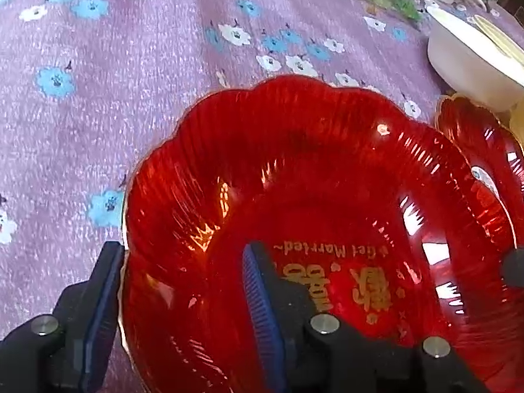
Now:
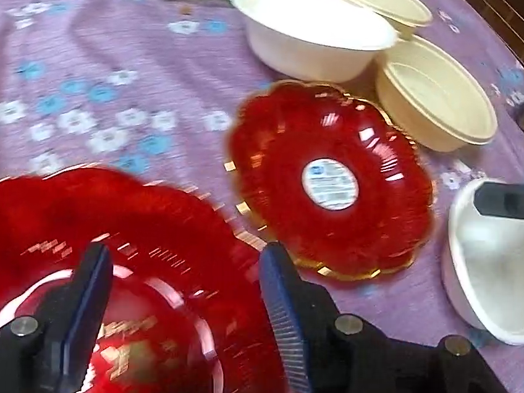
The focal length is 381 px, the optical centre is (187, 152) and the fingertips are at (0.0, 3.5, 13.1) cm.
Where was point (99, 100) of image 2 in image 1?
[317, 56]
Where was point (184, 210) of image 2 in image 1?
[437, 160]
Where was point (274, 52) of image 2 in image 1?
[456, 68]
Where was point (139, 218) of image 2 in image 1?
[397, 155]
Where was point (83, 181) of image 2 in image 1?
[364, 104]
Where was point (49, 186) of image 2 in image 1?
[332, 97]
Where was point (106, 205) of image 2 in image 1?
[378, 133]
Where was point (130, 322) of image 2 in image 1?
[371, 250]
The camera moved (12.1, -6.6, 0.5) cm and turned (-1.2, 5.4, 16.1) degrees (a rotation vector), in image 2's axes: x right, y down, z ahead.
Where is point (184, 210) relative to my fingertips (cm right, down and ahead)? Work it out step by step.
Same point in image 1: (437, 160)
Lens distortion: too large to triangulate
Depth by eye ≈ 18.5 cm
Right of the camera = (x - centre x) × depth / focal length = (184 - 187) × 18.5 / 381 = -0.1 cm
Down from the camera = (y - centre y) × depth / focal length = (210 - 152) × 18.5 / 381 = 2.8 cm
Offset = (right, down, depth) - fingertips = (-0.1, 2.8, 18.5) - (0.0, 3.5, 13.1) = (-0.1, -0.7, 5.4) cm
Between the fingers? no
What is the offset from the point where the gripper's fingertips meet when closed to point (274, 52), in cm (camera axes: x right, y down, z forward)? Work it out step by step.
Same point in image 1: (456, 68)
Lens distortion: too large to triangulate
Depth by eye ≈ 28.8 cm
Right of the camera ≈ 6.9 cm
Down from the camera ≈ -7.9 cm
Offset = (right, down, depth) - fingertips = (6.9, -7.9, 28.8) - (0.0, 3.5, 13.1) = (6.9, -11.4, 15.7) cm
Between the fingers? no
